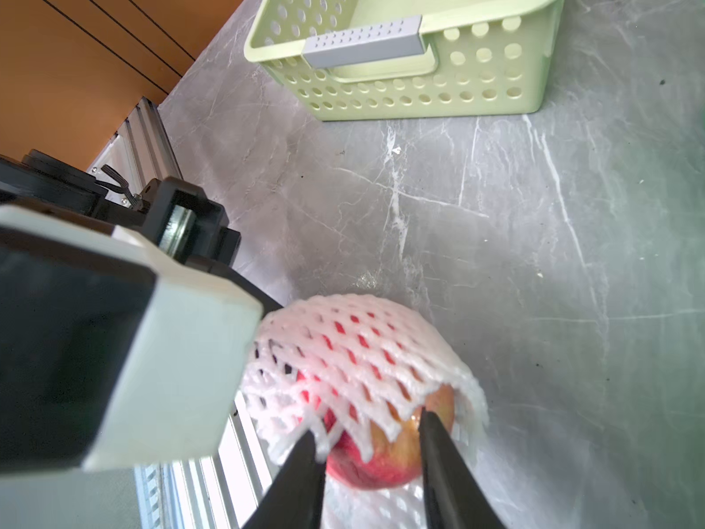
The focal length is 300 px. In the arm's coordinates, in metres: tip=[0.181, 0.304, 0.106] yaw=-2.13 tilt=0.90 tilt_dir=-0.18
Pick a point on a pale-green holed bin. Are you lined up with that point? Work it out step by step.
Pale-green holed bin: pixel (481, 69)
Going straight down, the gripper lands at: (376, 429)
Error right in the image ≈ 0.047 m
Error up in the image ≈ 0.172 m
Image right, in the arm's axes = (cos(yaw), sin(yaw)) = (cos(-2.13), sin(-2.13)) = (-0.531, -0.848)
Image up, in the arm's axes = (-sin(yaw), cos(yaw)) = (0.848, -0.531)
Move = error right × image right + error up × image up = 0.047 × (-0.531, -0.848) + 0.172 × (0.848, -0.531) = (0.121, -0.131) m
New position = tip + move = (0.181, 0.304) + (0.121, -0.131) = (0.302, 0.173) m
Length of the move = √(0.121² + (-0.131)²) = 0.178 m
Lined up (within 0.02 m)? 0.178 ≥ 0.02, so no
